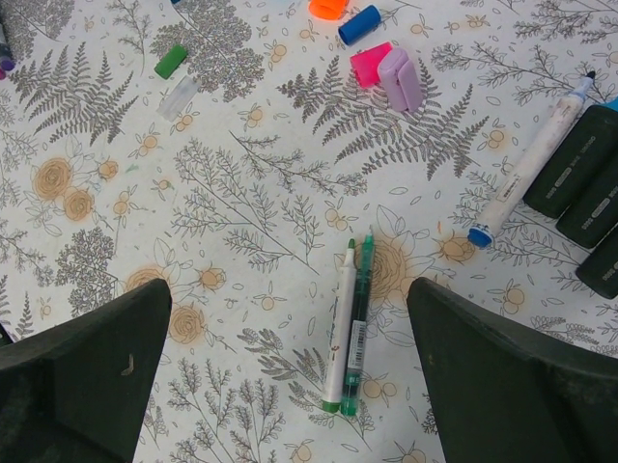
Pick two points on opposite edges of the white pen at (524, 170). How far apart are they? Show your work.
Physical size ≈ 14.1 cm
Edge pixels: (474, 244), (593, 72)
Size in the image = √((593 - 474)² + (244 - 72)²) = 209 px
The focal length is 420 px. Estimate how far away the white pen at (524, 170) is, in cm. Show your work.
Depth = focal length · physical size / size in the image = 420 · 14.1 / 209 = 28.3 cm
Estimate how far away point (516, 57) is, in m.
0.29
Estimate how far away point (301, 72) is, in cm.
33.3
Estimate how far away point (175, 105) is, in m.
0.36
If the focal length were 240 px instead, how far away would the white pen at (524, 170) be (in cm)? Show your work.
Depth = focal length · physical size / size in the image = 240 · 14.1 / 209 = 16.2 cm
